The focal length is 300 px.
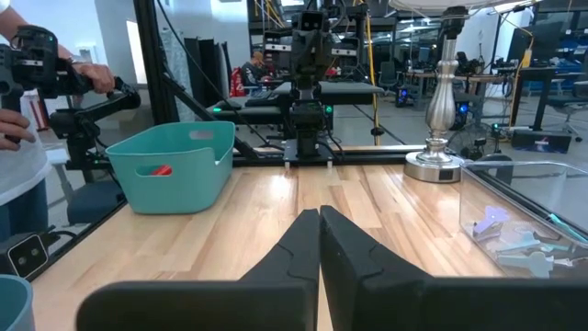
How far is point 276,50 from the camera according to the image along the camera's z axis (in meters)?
0.578

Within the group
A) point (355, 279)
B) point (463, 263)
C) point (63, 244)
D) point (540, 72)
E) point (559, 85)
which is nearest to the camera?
point (355, 279)

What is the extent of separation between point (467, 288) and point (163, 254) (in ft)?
1.460

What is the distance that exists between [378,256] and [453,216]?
19.78 inches

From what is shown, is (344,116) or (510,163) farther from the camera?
(344,116)

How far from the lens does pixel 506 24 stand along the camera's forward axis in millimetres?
4088

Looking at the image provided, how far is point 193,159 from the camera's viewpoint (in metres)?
0.488

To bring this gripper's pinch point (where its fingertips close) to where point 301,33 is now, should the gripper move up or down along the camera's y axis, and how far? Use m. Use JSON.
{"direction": "up", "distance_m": 0.262}

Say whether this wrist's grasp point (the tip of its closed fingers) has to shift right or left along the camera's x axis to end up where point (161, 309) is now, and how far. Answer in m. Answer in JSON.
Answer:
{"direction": "left", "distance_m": 0.026}

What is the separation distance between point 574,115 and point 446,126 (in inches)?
213.37

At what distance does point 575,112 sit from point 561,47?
99.8 centimetres

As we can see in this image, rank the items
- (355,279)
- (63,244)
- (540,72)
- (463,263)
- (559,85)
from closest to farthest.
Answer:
1. (355,279)
2. (463,263)
3. (63,244)
4. (540,72)
5. (559,85)

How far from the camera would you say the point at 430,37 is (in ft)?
15.892

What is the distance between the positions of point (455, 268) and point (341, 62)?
1.338 feet

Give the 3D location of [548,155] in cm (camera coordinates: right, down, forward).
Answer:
(309.1, -13.0, 353.6)

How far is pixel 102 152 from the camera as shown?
830mm

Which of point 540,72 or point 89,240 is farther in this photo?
point 540,72

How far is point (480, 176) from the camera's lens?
46.0 cm

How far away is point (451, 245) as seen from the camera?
16.47 inches

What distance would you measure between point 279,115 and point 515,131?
12.940ft

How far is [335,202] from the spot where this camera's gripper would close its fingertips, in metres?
0.461

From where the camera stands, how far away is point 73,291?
13.86 inches

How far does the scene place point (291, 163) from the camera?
29.51 inches

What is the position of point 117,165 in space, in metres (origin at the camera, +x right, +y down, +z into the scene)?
(-0.287, -0.003, 0.485)

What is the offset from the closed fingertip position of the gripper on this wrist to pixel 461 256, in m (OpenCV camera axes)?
(0.217, 0.102, 0.286)

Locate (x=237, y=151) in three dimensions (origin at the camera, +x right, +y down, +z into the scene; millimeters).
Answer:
(-144, -41, 788)

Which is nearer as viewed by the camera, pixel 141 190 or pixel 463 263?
pixel 463 263
